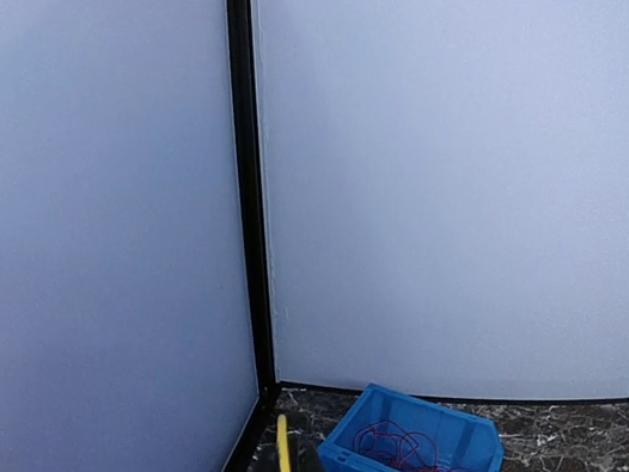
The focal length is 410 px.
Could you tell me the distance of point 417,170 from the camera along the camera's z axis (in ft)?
2.010

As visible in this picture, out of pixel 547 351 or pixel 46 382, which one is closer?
pixel 46 382

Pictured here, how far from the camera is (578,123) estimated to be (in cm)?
53.2

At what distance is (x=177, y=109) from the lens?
0.444m

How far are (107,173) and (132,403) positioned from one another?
237 millimetres

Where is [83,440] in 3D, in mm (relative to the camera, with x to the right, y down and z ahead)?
(-204, 184, 294)

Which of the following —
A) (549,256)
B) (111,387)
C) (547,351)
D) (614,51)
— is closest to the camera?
(111,387)

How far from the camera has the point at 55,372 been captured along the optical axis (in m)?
0.270

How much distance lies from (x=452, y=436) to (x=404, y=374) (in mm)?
205

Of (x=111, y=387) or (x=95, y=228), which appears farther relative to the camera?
(x=111, y=387)

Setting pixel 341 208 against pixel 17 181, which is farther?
pixel 341 208

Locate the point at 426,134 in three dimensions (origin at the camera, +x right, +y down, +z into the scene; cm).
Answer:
(16.9, -15.2, 59.0)

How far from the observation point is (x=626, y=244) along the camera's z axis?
1.883 ft

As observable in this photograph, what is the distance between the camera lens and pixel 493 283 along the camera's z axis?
0.650m

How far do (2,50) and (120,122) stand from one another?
0.147 metres

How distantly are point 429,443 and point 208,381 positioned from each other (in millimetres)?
358

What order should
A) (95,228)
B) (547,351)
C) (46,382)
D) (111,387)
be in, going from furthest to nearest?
(547,351)
(111,387)
(95,228)
(46,382)

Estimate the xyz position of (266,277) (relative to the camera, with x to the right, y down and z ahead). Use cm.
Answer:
(-8.5, 7.4, 71.8)

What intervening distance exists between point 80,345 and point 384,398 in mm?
458

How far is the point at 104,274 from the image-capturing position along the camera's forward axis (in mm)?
335

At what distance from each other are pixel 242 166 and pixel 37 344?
43.7cm

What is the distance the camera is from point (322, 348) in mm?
762

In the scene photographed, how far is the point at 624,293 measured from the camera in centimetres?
60.2
